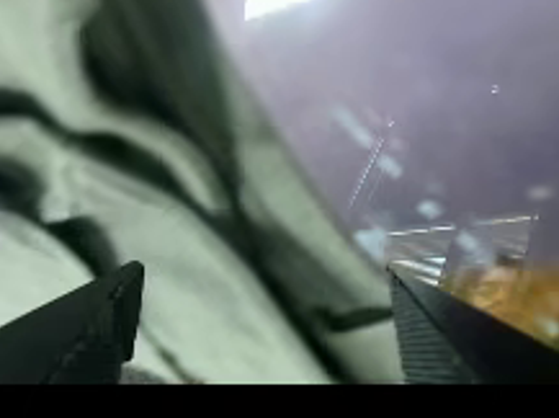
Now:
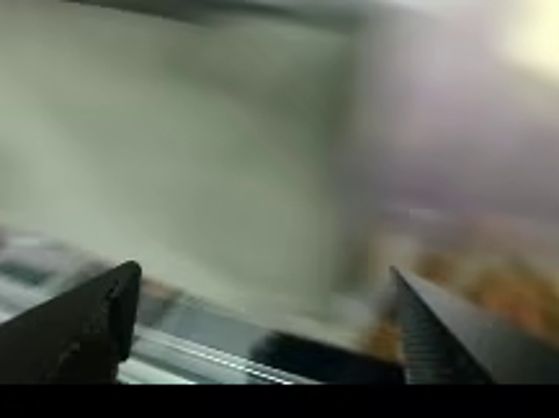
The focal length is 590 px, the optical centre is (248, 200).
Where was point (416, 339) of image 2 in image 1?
on the gripper
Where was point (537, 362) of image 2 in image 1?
on the gripper
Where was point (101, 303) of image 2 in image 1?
on the gripper
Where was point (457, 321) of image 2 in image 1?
on the gripper
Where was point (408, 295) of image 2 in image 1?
on the gripper
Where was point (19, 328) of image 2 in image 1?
on the gripper
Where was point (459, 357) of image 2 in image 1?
on the gripper
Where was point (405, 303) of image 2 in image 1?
on the gripper
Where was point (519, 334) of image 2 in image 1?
on the gripper
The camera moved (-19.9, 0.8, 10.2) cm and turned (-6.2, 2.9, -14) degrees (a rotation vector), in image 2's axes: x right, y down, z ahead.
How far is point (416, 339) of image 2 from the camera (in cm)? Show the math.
Match in image 1: it moves with the camera, so can't triangulate
Depth by eye ~ 17.2 cm
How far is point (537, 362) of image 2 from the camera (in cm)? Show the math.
Match in image 1: it moves with the camera, so can't triangulate
Depth by eye ~ 12.7 cm
